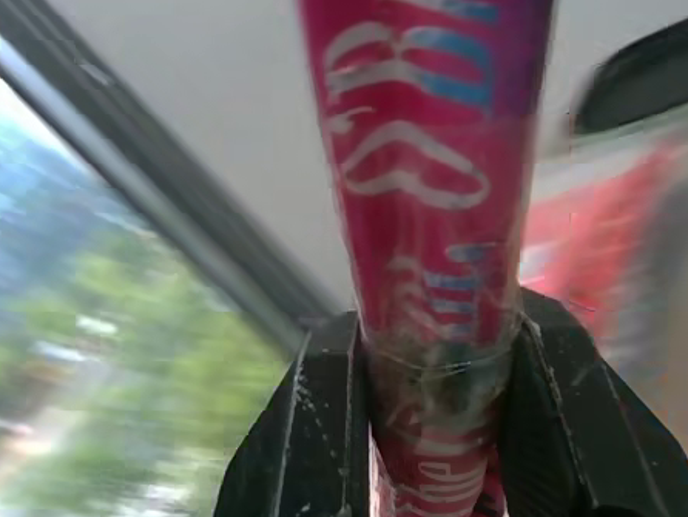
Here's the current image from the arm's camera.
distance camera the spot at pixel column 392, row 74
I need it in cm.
Roughly 5.4 cm.
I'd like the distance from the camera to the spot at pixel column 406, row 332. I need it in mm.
Roughly 66 mm.
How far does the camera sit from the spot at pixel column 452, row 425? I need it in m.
Roughly 0.073 m.
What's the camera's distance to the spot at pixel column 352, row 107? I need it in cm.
Roughly 5.6 cm.
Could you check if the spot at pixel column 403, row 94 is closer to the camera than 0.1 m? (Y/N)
Y.
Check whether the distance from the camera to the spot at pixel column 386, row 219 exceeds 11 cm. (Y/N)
N.
